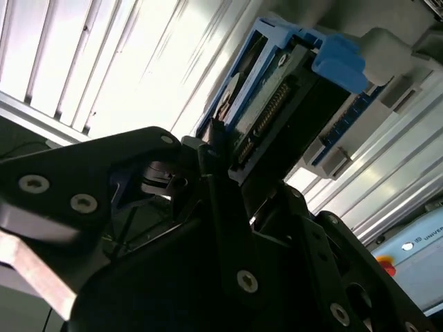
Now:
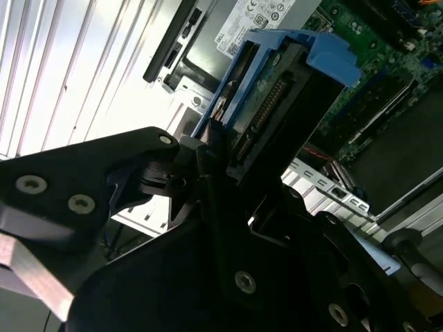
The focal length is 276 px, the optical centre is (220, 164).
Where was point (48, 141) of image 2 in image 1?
[43, 53]
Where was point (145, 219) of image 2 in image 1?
hidden
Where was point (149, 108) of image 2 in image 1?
out of view
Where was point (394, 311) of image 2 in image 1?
on the gripper
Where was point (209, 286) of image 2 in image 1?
on the gripper
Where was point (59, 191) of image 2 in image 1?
on the gripper
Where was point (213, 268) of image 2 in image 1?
on the gripper
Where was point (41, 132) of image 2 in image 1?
[33, 36]
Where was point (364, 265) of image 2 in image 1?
on the gripper
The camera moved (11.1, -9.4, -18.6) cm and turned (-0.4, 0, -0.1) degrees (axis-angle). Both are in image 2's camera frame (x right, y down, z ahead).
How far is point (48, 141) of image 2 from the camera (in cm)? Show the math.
Match in image 1: (43, 53)
Lens distortion: small
With the camera's turn undone = (43, 53) rotated by (0.4, 0, 0.1) degrees = (43, 50)
Disparity in y = 50 - 141 = -91 px
Pixels from centre = 50 - 164 = -114 px
Depth = (focal length * move down - pixels from centre * move ahead) / disparity = (276 * (-9.4) - (-114) * (-18.6)) / (-91) = (-2594.4 - 2120.4) / (-91) = -4714.8 / (-91) = 51.8 cm
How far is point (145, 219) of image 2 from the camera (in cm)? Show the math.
Match in image 1: hidden, so can't triangulate
Depth by eye: about 61.1 cm
